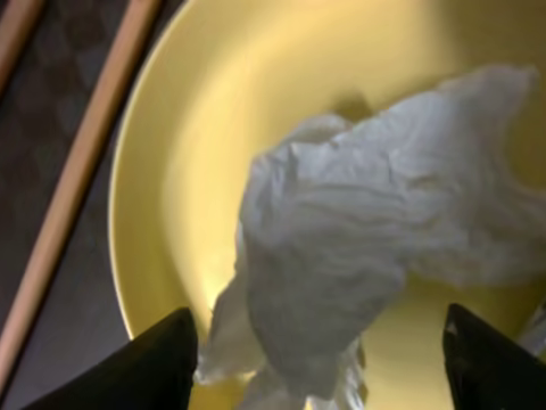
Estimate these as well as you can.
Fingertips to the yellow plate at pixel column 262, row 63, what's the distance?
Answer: 8.4 cm.
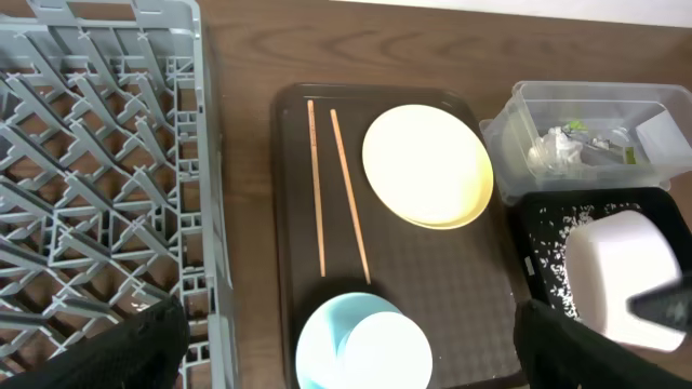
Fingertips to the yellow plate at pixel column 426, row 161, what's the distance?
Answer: 41.3 cm.
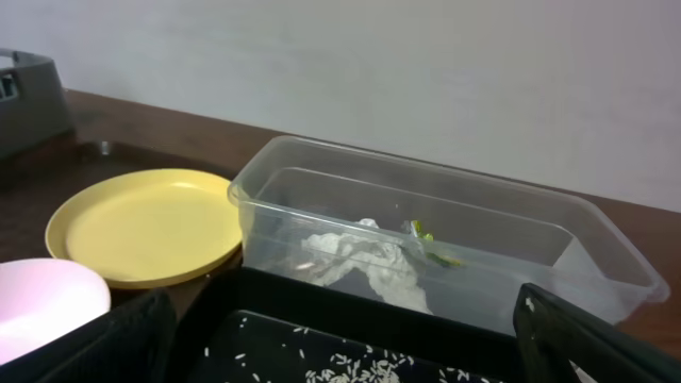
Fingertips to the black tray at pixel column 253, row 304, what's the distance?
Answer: 20.6 cm.
